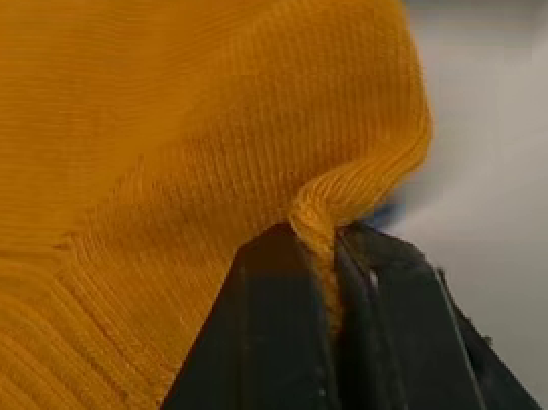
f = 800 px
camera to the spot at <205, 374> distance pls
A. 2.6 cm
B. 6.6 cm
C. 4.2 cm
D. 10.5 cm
B.
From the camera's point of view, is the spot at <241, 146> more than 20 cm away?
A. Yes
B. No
B.
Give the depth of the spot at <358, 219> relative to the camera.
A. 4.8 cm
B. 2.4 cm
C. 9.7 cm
C.
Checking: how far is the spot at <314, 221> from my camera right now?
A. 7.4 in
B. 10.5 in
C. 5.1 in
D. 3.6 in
D.
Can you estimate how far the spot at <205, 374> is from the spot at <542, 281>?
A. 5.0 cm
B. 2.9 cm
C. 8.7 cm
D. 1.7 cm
A.
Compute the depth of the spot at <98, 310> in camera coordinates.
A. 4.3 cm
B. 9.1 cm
B.
